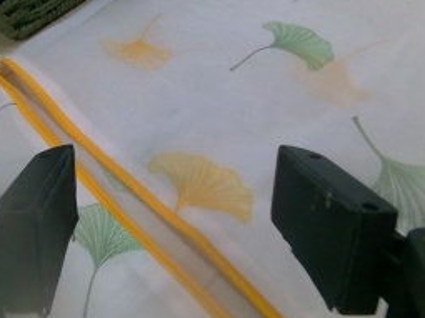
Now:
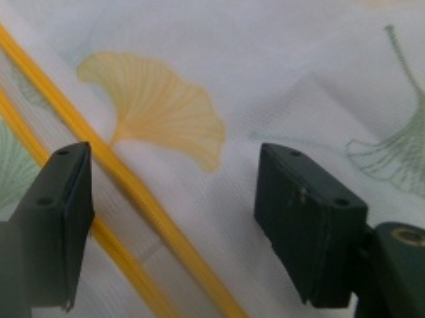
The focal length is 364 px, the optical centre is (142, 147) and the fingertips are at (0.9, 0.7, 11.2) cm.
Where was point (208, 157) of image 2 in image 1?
[243, 214]
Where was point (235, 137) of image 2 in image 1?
[260, 199]
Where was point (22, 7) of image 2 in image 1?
[102, 130]
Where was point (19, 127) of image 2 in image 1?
[111, 206]
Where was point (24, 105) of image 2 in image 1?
[113, 192]
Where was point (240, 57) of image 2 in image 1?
[257, 148]
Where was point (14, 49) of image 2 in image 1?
[103, 157]
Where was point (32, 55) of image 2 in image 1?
[115, 160]
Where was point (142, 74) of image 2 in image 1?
[191, 164]
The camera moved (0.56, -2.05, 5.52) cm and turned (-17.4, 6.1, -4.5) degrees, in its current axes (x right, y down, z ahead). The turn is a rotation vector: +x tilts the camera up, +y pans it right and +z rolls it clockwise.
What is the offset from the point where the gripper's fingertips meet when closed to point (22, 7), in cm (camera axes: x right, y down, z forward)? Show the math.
Same point in image 1: (102, 130)
Lens distortion: small
Corrected for the turn = (102, 130) rotated by (17.4, -6.1, 4.5) degrees = (64, 7)
Disparity in x = 64 - 22 = 42 px
Pixels from centre = 64 - 142 = -78 px
Depth = (focal length · move right - pixels from centre · move ahead) / disparity = (364 · 0.56 - (-78) · 5.52) / 42 = (203.84 - (-430.56)) / 42 = 634.4 / 42 = 15.1 cm
Right of the camera = (x - centre x) · depth / focal length = (22 - 142) · 15.1 / 364 = -5.0 cm
Down from the camera = (y - centre y) · depth / focal length = (7 - 147) · 15.1 / 364 = -5.8 cm
From the fingertips = (right, down, depth) - fingertips = (-5.0, -5.8, 15.1) - (0.9, 0.7, 11.2) = (-5.9, -6.5, 3.9) cm
Would the fingertips close on that exact spot? no
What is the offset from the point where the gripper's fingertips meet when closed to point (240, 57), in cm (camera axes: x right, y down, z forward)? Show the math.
Same point in image 1: (257, 148)
Lens distortion: small
Corrected for the turn = (257, 148) rotated by (17.4, -6.1, 4.5) degrees = (223, 44)
Disparity in x = 223 - 240 = -17 px
Pixels from centre = 223 - 142 = 81 px
Depth = (focal length · move right - pixels from centre · move ahead) / disparity = (364 · 0.56 - 81 · 5.52) / (-17) = (203.84 - 447.12) / (-17) = -243.28 / (-17) = 14.3 cm
Right of the camera = (x - centre x) · depth / focal length = (240 - 142) · 14.3 / 364 = 3.9 cm
Down from the camera = (y - centre y) · depth / focal length = (57 - 147) · 14.3 / 364 = -3.5 cm
From the fingertips = (right, down, depth) - fingertips = (3.9, -3.5, 14.3) - (0.9, 0.7, 11.2) = (3.0, -4.2, 3.1) cm
Would the fingertips close on that exact spot? no
